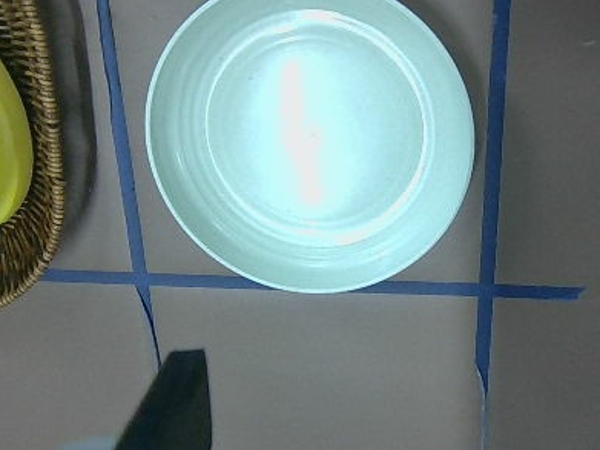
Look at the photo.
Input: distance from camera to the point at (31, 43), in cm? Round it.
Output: 43 cm.
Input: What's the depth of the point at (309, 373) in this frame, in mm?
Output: 520 mm.
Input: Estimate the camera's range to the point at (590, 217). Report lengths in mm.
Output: 436 mm.
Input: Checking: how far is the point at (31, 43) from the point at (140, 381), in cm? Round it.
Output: 26 cm.
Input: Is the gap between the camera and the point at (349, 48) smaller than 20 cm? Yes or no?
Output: No.
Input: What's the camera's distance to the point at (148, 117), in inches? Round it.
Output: 17 in.
